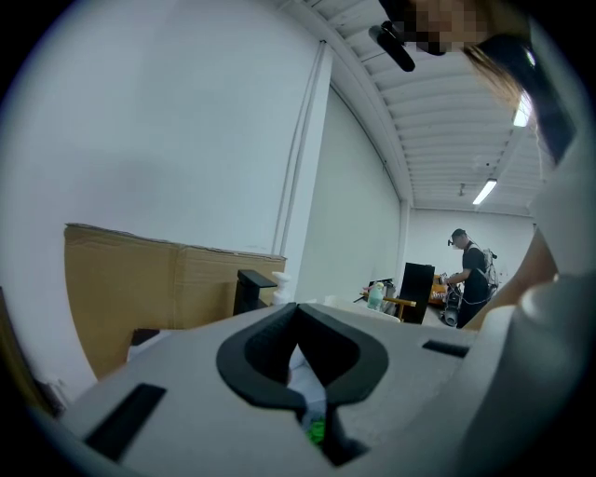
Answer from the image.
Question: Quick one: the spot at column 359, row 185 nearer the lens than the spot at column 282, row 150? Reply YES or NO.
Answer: NO

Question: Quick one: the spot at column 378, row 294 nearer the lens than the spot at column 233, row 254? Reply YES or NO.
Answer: NO

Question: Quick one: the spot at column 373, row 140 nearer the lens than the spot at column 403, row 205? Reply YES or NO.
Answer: YES

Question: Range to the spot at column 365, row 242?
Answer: I'd estimate 1.57 meters.

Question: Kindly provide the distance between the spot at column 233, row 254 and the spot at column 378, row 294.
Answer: It comes to 0.73 meters.

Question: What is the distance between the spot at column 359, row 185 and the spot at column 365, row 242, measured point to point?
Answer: I'd say 0.66 meters.

